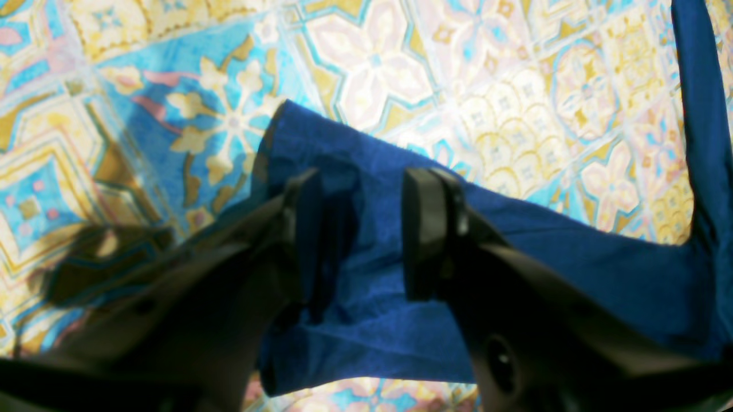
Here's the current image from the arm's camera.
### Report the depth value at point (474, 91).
The camera is 21.9 centimetres from point (474, 91).

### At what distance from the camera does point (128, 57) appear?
The camera is 14.2 centimetres from point (128, 57).

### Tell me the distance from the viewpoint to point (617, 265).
Depth: 26.1 centimetres.

